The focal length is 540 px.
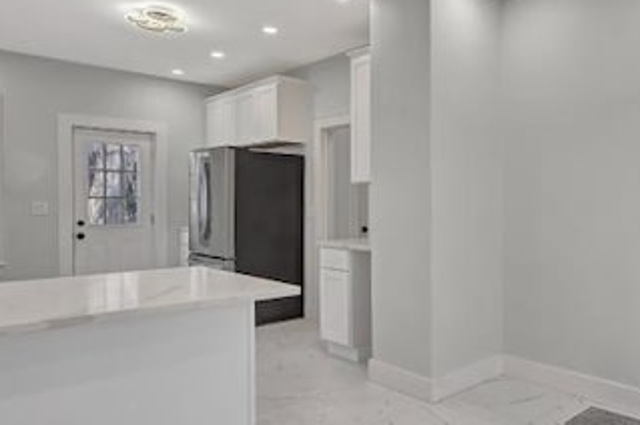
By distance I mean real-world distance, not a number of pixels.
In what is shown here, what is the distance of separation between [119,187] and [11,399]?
4752 mm

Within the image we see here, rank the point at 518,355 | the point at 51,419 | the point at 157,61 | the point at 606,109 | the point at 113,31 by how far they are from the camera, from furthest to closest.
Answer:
1. the point at 157,61
2. the point at 113,31
3. the point at 518,355
4. the point at 606,109
5. the point at 51,419

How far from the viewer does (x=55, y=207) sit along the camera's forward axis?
5987 millimetres

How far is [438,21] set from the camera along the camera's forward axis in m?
3.20

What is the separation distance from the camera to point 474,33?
3405 millimetres

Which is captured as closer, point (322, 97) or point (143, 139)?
point (322, 97)

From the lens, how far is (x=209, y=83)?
6742mm

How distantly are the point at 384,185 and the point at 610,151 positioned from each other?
1450mm

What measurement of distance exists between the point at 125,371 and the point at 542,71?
2819 mm

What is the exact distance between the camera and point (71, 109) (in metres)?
6.04

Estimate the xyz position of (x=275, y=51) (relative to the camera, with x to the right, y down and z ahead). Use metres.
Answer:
(-0.35, -1.52, 5.27)

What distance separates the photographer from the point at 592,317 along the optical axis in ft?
9.82

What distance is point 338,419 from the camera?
306cm

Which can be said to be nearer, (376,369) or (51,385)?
(51,385)

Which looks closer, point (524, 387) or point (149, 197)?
point (524, 387)

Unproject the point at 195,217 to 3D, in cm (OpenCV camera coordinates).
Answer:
(-117, 5, 591)

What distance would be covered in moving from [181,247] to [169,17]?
9.66 ft

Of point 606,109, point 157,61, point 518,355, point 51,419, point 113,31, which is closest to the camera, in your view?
point 51,419

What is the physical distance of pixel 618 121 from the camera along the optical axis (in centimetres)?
284

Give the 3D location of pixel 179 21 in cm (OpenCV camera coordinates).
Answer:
(-100, -146, 444)

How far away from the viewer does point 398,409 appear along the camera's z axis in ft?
10.2

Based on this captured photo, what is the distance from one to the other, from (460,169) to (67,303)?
225cm

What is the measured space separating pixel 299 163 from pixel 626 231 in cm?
360
